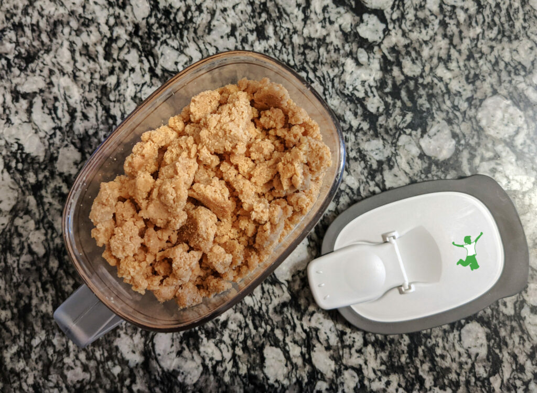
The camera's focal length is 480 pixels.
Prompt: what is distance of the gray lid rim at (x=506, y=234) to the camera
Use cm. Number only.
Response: 44.0

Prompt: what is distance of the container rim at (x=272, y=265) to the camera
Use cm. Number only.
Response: 35.1

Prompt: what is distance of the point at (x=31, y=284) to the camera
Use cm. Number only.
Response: 41.7

